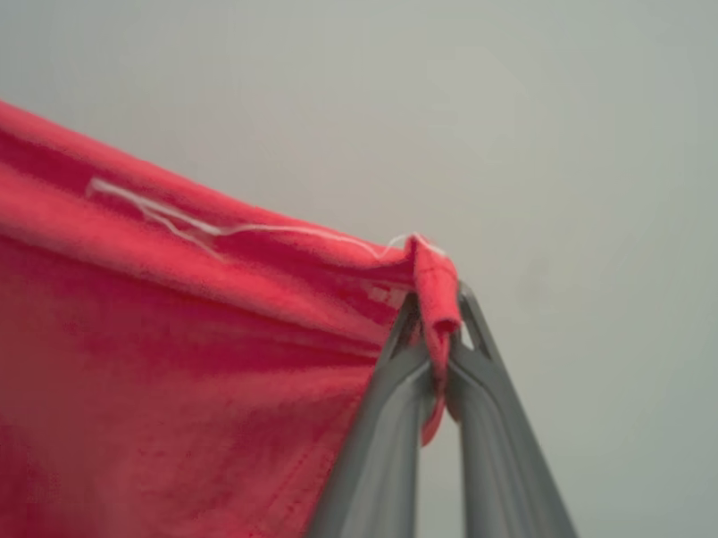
Q: What's the depth to point 478,86 (cm)? Number only.
A: 31.4
Q: Point 551,140 — depth (cm)? Number only.
A: 31.4
Q: Find the distance between point 643,242 and the camera. I need it in cm. Number only.
A: 32.0
Q: In this picture, how far from the camera is point 538,103 (cm)? Number only.
A: 31.0
Q: From where this photo was taken, how far away is point 550,146 (cm)? Number only.
A: 31.5
Q: Let me know the depth of point 524,169. I need it in cm. Number only.
A: 32.1
Q: how far apart point 643,242 and point 551,140
I need it in cm. Number only.
A: 11.1
Q: Is the gap between the camera and point 680,142 smaller than 42 centimeters? Answer yes or no.
A: Yes.
